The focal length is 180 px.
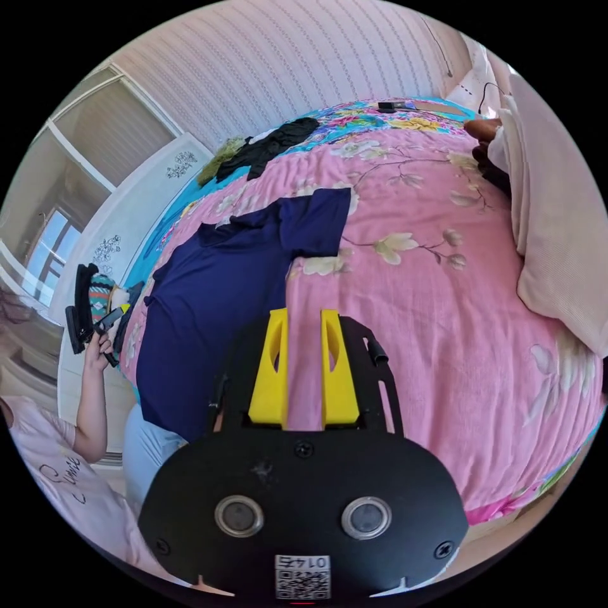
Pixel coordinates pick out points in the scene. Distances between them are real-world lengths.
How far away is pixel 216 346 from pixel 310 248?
230 millimetres

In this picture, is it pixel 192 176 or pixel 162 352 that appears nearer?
pixel 162 352

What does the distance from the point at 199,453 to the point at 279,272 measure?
0.885 ft

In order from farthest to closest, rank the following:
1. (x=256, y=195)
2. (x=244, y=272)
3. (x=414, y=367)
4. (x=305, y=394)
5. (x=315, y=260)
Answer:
1. (x=256, y=195)
2. (x=244, y=272)
3. (x=315, y=260)
4. (x=305, y=394)
5. (x=414, y=367)

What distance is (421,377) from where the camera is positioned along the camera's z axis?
0.154 metres

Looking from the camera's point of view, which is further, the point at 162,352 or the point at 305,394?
the point at 162,352

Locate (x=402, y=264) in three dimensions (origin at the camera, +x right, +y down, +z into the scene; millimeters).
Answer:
(125, -60, 205)

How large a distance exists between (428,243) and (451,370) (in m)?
0.168

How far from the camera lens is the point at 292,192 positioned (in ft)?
1.279

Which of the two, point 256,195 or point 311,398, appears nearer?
point 311,398

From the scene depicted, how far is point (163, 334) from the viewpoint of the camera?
372 millimetres

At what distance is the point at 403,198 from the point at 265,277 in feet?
0.937

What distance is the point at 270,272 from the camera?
0.985 ft

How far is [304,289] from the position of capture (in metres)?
0.253

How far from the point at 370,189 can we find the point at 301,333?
304mm

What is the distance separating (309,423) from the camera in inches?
7.14

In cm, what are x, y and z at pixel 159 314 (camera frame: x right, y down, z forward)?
(-41.7, 0.9, 41.0)

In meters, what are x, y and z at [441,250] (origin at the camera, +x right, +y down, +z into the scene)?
(0.184, -0.082, 0.191)

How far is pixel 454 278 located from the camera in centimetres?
17.1

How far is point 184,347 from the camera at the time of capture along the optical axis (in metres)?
0.321

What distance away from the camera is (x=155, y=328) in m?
0.403

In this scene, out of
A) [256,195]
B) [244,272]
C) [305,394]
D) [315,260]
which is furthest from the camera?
[256,195]

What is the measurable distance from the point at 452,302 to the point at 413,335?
0.065 m
